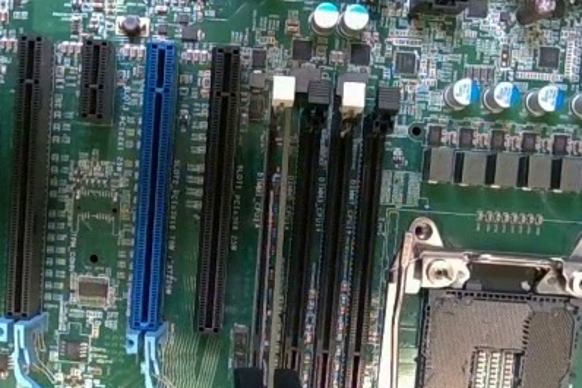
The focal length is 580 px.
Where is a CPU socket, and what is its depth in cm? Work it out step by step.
Location: (500, 369)
Edge pixels: (420, 358), (566, 382)
Size in pixels = sqrt((566 - 420)**2 + (382 - 358)**2) = 148 px
Actual size ~ 4.9 cm
Depth = focal length * actual size / size in pixels = 580 * 4.9 / 148 = 19.2 cm
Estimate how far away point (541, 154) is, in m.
0.183
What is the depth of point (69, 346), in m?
0.194
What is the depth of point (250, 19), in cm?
18.6
